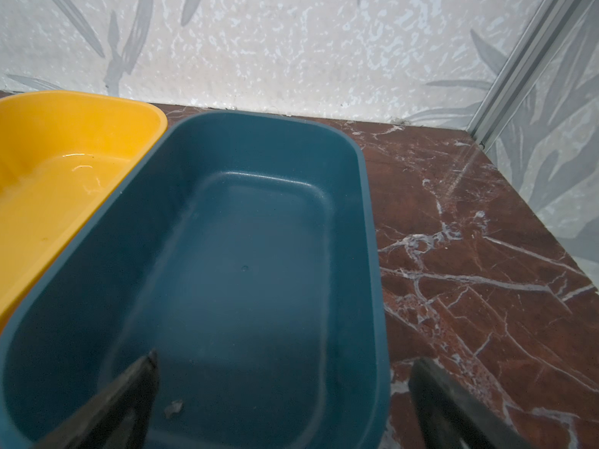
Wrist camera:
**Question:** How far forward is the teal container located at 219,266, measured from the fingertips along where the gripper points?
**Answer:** About 108mm

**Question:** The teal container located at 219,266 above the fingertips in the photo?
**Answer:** Yes

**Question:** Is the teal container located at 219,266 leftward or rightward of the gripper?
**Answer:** Left

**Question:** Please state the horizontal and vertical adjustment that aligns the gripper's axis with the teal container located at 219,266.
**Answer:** Left 46mm / down 35mm

